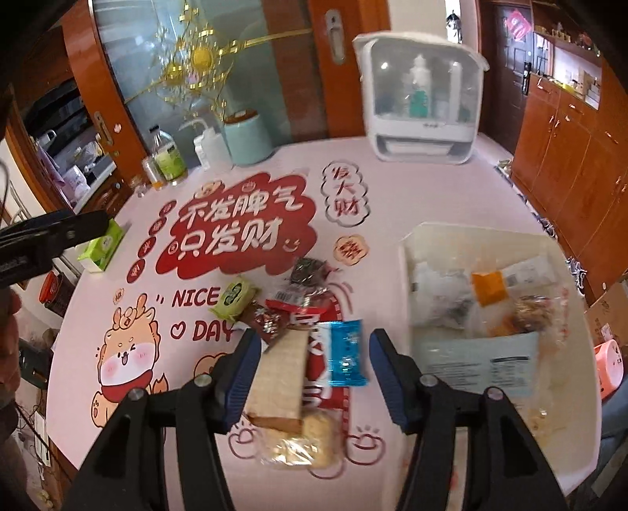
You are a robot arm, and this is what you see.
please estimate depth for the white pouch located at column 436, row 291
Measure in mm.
Approximately 227 mm.
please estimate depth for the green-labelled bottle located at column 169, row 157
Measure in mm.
Approximately 530 mm.
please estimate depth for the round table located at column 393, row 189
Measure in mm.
Approximately 422 mm.
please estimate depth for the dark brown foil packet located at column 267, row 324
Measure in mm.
Approximately 269 mm.
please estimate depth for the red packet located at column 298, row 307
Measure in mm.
Approximately 304 mm.
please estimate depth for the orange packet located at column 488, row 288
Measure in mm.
Approximately 250 mm.
